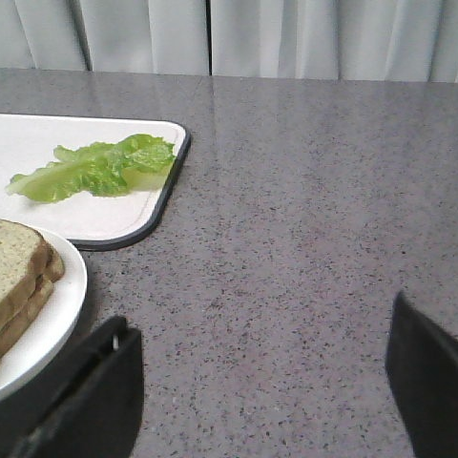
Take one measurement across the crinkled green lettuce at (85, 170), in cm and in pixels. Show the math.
Real span ≈ 15.2 cm
Edge pixels: (9, 183), (173, 157)
Span in the image = sqrt((173 - 9)^2 + (183 - 157)^2) = 166 px
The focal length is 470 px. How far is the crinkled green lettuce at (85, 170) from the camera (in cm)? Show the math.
Depth = focal length * real span / span in the image = 470 * 15.2 / 166 = 43.0 cm
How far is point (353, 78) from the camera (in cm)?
75.4
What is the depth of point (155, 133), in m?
0.57
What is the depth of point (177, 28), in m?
0.72
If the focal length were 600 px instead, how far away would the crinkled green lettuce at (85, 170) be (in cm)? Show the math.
Depth = focal length * real span / span in the image = 600 * 15.2 / 166 = 54.9 cm
